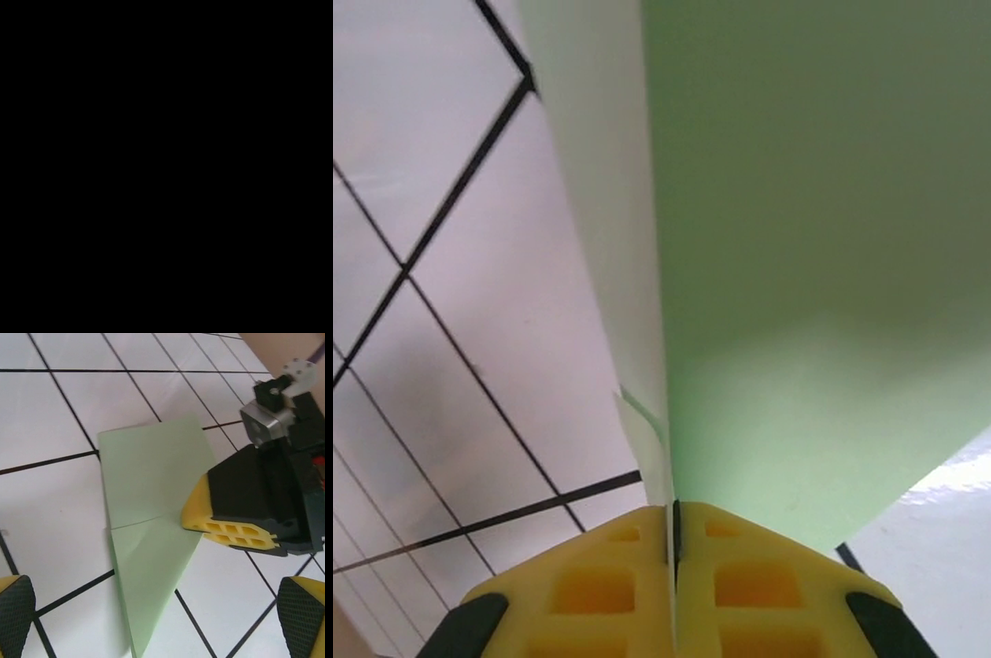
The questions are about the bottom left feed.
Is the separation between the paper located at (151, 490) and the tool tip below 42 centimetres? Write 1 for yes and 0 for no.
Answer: 1
